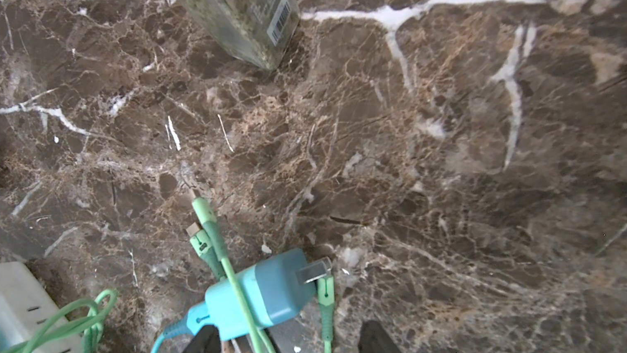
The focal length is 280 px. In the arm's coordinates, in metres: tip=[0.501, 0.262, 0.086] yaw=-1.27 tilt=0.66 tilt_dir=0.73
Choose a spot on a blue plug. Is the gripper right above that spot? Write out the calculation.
Blue plug: pixel (263, 294)
Where the gripper would land: (323, 290)
Gap right in the image ≈ -0.020 m
Gap up in the image ≈ 0.005 m
Image right, in the arm's axes = (cos(yaw), sin(yaw)) = (cos(-1.27), sin(-1.27)) = (0.296, -0.955)
Image up, in the arm's axes = (-sin(yaw), cos(yaw)) = (0.955, 0.296)
Move = gap right × image right + gap up × image up = -0.020 × (0.296, -0.955) + 0.005 × (0.955, 0.296) = (-0.001, 0.021) m
New position = tip + move = (0.501, 0.262) + (-0.001, 0.021) = (0.500, 0.283) m
Length of the move = √((-0.001)² + 0.021²) = 0.021 m
Lined up (within 0.02 m)? 0.021 ≥ 0.02, so no
